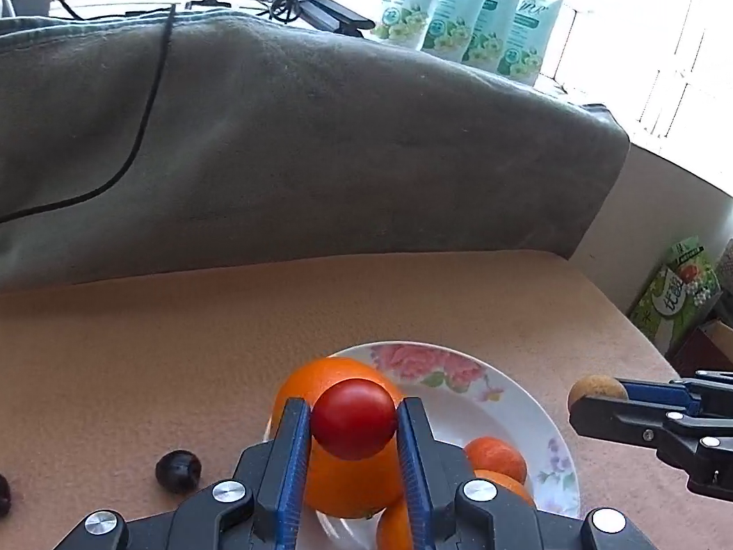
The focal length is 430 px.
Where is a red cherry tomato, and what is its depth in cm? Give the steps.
Position in the image: (352, 414)
Endpoints: (324, 448), (384, 389)
Apparent size = √((384 - 324)² + (448 - 389)²) = 84 px
Actual size ≈ 2.4 cm
Distance = focal length × actual size / apparent size = 430 × 2.4 / 84 = 12.3 cm
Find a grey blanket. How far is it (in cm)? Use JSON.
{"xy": [286, 144], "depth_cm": 26.2}
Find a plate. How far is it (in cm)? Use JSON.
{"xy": [468, 398], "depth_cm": 26.5}
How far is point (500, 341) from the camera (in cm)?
34.5
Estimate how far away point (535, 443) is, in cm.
23.9
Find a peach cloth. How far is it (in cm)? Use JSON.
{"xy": [67, 389], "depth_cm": 21.4}
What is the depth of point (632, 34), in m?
1.177
